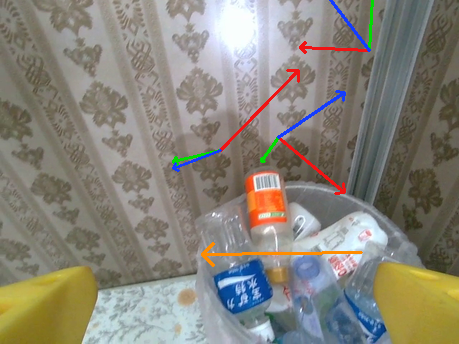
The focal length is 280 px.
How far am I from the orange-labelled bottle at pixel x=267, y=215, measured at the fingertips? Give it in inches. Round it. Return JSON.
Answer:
{"result_in": 11}
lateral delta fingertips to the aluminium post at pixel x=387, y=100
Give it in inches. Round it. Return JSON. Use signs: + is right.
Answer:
{"right_in": 9}
